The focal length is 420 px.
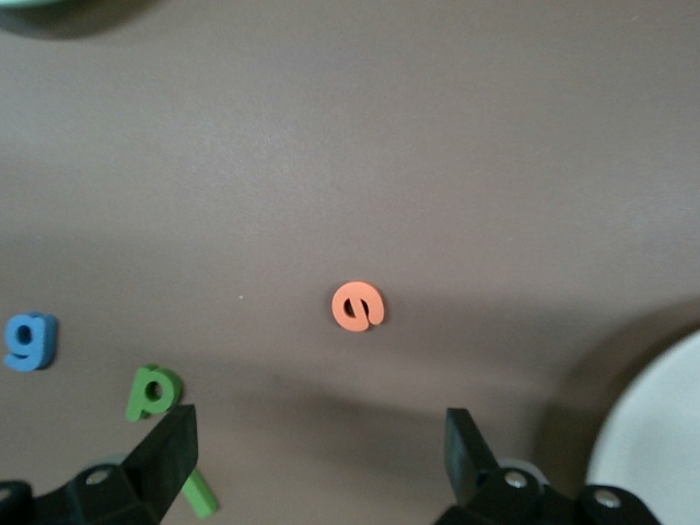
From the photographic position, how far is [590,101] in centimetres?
20.5

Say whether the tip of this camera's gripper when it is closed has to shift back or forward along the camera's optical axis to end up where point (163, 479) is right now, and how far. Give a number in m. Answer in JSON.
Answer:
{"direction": "back", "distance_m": 0.041}

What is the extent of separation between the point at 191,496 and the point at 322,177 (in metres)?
0.188

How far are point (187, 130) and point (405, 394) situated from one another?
183 mm

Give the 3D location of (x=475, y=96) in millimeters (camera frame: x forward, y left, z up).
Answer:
(211, -61, 84)

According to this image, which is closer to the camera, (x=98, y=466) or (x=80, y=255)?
(x=98, y=466)

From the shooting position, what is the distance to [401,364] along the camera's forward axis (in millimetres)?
223

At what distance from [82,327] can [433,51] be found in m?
0.244

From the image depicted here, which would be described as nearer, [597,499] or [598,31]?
[597,499]

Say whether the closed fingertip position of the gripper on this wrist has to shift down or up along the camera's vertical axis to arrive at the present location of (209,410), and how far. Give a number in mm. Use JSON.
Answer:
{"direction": "down", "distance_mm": 22}

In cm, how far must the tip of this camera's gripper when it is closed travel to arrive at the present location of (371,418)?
7.0

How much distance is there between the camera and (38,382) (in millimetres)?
246

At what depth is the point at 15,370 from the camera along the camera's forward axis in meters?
0.247

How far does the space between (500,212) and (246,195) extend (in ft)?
0.434

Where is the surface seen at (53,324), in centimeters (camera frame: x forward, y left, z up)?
(24.0, 17.1, -3.4)

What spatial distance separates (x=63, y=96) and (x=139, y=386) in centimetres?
16.7

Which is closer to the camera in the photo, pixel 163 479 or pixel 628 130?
pixel 163 479

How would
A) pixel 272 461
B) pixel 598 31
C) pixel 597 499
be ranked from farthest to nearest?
1. pixel 272 461
2. pixel 598 31
3. pixel 597 499

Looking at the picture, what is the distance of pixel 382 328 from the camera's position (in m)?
0.223

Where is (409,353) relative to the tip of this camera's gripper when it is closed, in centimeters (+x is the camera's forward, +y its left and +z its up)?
(5.8, -4.1, 1.3)

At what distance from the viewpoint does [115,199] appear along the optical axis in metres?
0.234

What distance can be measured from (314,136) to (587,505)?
190 millimetres

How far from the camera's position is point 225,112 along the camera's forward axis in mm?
225

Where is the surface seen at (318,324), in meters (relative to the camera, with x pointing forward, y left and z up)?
(0.226, 0.018, -0.032)

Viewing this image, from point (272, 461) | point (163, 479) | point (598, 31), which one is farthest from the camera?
point (272, 461)

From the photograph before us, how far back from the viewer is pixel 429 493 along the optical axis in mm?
225

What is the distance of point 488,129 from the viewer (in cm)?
21.1
